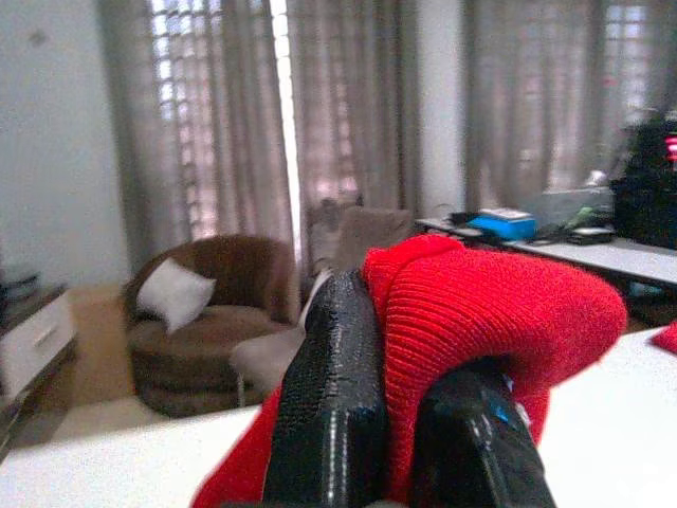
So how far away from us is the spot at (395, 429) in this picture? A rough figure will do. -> 6 centimetres.
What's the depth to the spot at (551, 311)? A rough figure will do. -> 7 centimetres.
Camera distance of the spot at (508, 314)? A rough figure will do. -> 6 centimetres.
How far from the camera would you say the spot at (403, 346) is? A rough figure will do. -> 6 centimetres.
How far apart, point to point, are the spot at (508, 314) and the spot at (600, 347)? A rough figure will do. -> 2 centimetres.
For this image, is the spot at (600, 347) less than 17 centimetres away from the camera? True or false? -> True.
